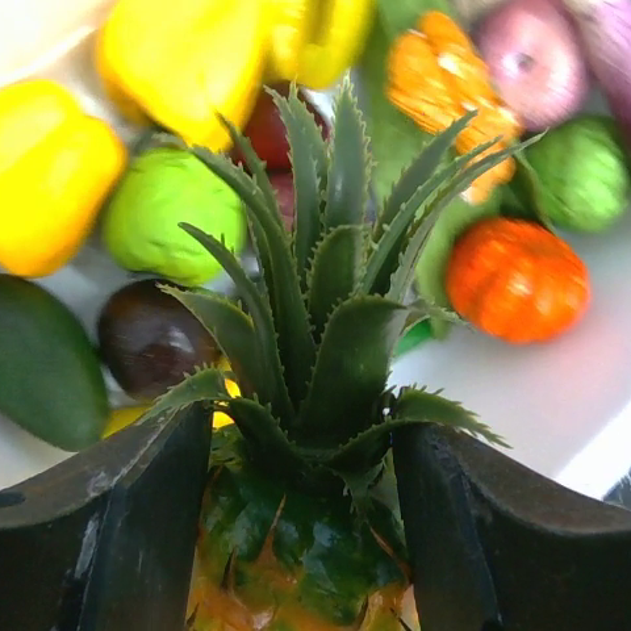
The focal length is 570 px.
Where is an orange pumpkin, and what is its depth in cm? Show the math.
Location: (518, 281)
Edges: (454, 249), (582, 313)
Size in pixels = √((582 − 454)² + (313 − 249)²) = 143 px
Real size ≈ 7.7 cm
Distance from the camera = focal length × real size ÷ size in pixels = 570 × 7.7 ÷ 143 = 30.7 cm
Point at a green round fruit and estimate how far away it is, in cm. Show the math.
Location: (576, 158)
Edges: (568, 121), (590, 231)
Size in pixels = √((590 − 568)² + (231 − 121)²) = 112 px
Real size ≈ 6.6 cm
Distance from the camera = focal length × real size ÷ size in pixels = 570 × 6.6 ÷ 112 = 33.6 cm
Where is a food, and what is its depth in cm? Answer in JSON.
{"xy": [19, 342], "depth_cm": 26.0}
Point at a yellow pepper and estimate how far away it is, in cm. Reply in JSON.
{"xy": [15, 170], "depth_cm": 23.7}
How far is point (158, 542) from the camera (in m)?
0.090
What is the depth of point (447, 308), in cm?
35.0
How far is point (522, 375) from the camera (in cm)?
32.2
